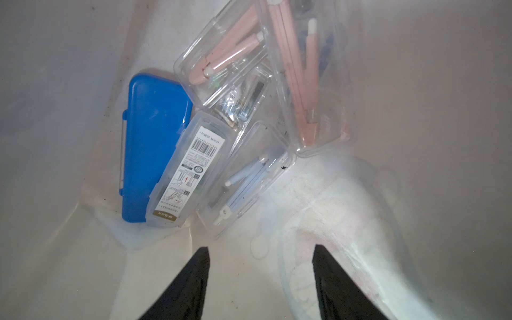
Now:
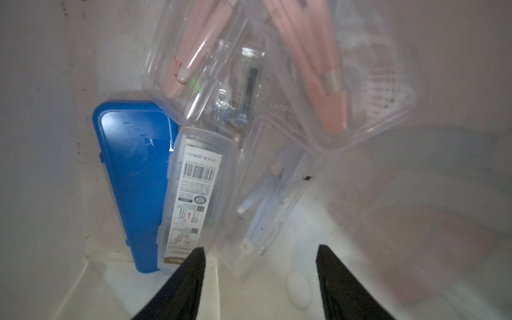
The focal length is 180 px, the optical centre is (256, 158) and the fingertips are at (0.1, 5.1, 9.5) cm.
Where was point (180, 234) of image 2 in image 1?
[174, 193]
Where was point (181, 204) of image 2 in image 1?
[182, 170]
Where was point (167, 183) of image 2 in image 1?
[174, 150]
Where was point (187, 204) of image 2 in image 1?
[187, 170]
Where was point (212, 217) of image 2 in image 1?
[203, 185]
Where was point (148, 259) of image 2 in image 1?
[136, 209]
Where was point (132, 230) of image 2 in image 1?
[130, 181]
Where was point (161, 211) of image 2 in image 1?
[162, 171]
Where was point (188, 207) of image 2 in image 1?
[187, 172]
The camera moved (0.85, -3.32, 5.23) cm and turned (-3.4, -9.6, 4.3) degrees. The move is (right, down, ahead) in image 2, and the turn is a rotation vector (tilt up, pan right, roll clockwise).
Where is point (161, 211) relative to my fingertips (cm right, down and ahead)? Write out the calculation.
Same point in image 1: (162, 171)
Lens distortion: small
With the camera's turn undone = (162, 171) rotated by (3.4, 9.6, -4.3) degrees = (199, 165)
Shift in y = 165 - 211 = -46 px
Pixels from centre = 165 - 158 = 7 px
Depth = (focal length × move down - pixels from centre × move ahead) / shift = (180 × (-3.32) - 7 × 5.23) / (-46) = (-597.6 - 36.61) / (-46) = -634.21 / (-46) = 13.8 cm
Right of the camera ≈ -7.3 cm
Down from the camera ≈ 3.8 cm
From the fingertips = (right, down, depth) - fingertips = (-7.3, 3.8, 13.8) - (0.1, 5.1, 9.5) = (-7.4, -1.3, 4.3) cm
Between the fingers? no
